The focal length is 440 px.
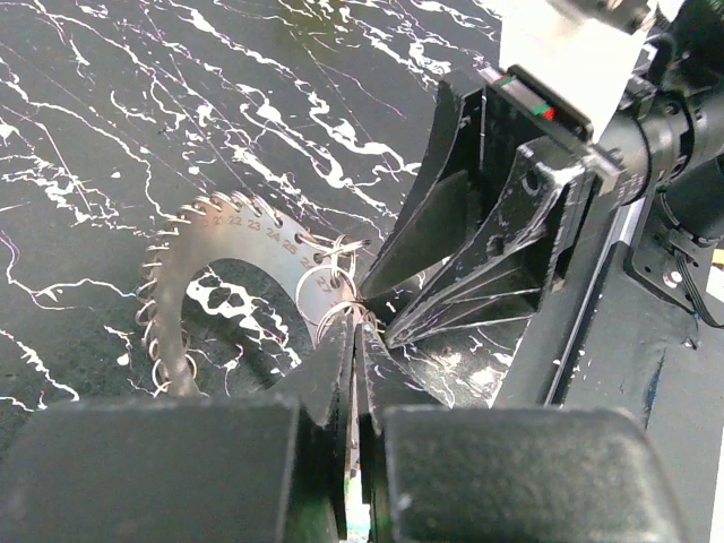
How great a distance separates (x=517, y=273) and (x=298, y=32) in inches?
12.35

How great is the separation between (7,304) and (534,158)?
27.6cm

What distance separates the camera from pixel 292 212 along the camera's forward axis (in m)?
0.31

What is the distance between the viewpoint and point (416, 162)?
0.36m

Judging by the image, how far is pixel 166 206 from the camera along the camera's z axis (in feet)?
0.95

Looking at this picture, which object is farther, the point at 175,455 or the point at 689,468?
the point at 689,468

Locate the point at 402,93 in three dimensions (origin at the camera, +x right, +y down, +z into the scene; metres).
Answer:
(0.034, -0.163, 0.394)

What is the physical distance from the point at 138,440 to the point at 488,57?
1.637 feet

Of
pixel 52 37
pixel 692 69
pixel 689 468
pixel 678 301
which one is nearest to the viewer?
pixel 692 69

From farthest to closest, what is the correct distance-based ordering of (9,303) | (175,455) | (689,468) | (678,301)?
(678,301)
(689,468)
(9,303)
(175,455)

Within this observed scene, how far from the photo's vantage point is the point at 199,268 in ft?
0.89

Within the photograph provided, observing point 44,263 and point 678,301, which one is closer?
point 44,263

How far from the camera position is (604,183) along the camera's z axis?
0.15 metres

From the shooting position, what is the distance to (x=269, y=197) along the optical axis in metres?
0.31

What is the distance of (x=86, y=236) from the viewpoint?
0.874 ft

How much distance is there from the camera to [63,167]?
0.925ft

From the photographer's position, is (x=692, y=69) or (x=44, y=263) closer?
(x=692, y=69)

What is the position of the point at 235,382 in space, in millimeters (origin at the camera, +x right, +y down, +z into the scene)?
(-73, 62, 252)

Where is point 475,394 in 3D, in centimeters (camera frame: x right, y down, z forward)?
(7.3, 7.8, 28.8)

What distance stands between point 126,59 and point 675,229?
0.48 m

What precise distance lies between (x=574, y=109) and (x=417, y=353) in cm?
17.4

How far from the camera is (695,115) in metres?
0.19

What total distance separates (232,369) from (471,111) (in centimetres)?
18.7
